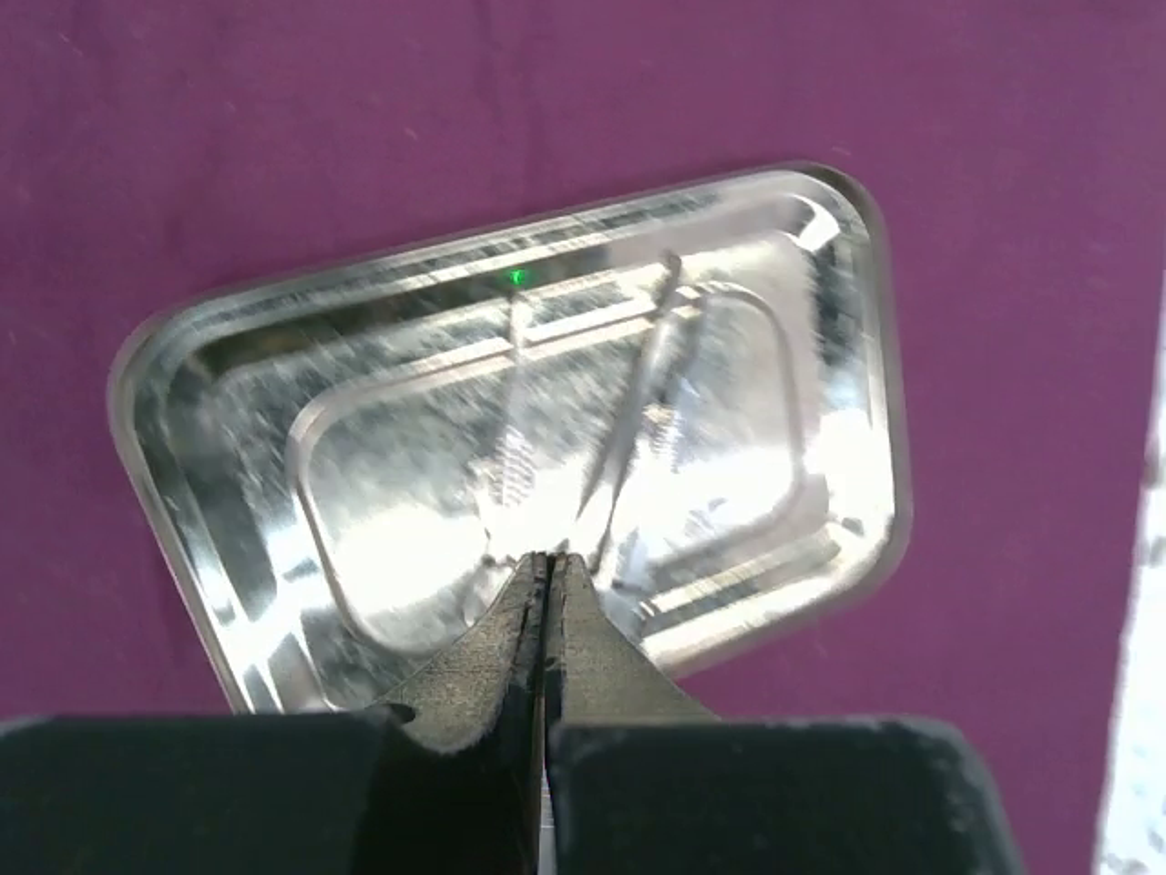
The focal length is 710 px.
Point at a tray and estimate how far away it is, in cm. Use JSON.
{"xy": [219, 476], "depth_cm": 20.6}
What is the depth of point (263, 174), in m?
0.194
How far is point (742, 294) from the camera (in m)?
0.248
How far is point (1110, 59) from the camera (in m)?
0.280
